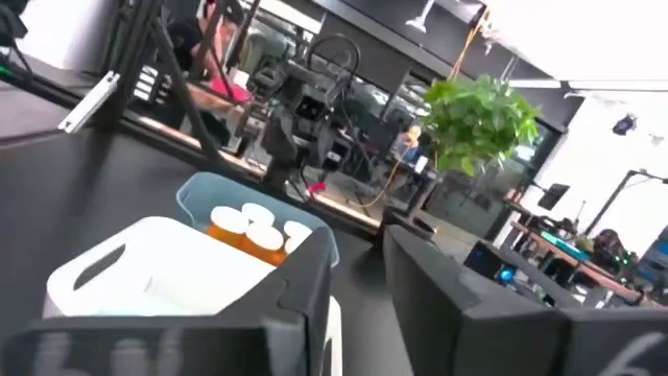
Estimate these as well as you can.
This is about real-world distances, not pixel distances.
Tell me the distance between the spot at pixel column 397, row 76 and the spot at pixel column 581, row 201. 2.74m
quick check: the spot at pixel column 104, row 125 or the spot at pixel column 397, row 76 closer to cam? the spot at pixel column 104, row 125
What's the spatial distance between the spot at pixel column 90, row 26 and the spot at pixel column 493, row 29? 3.99m
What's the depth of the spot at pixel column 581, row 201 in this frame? 4.03m
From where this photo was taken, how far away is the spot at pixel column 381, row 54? 3.38m
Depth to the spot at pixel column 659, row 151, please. 3.88m
